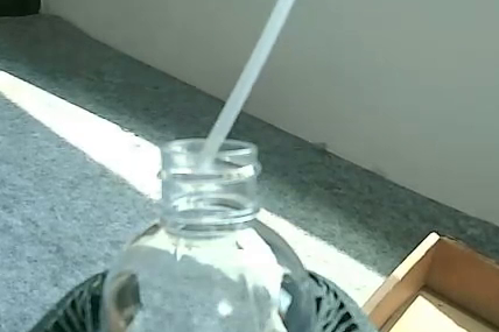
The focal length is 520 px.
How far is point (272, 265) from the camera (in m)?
0.107
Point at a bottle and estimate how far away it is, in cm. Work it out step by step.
Position in the image: (208, 306)
Edge pixels: (102, 299), (314, 299)
Size in pixels = 314 - 102 = 212 px
Actual size ~ 4.4 cm
Depth = focal length * actual size / size in pixels = 520 * 4.4 / 212 = 10.8 cm
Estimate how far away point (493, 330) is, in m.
0.334
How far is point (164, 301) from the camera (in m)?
0.104
